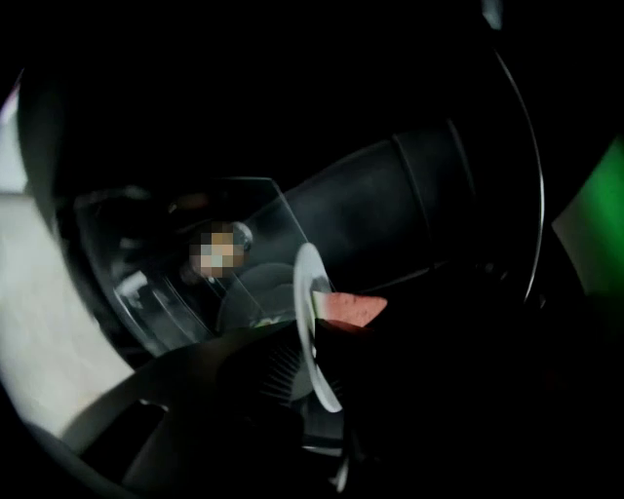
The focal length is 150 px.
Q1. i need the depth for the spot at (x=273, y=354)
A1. About 7.1 cm

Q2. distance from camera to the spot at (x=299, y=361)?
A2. About 9.1 cm

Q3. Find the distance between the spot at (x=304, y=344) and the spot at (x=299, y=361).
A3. About 1.8 cm

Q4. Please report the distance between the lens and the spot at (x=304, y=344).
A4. About 8.7 cm

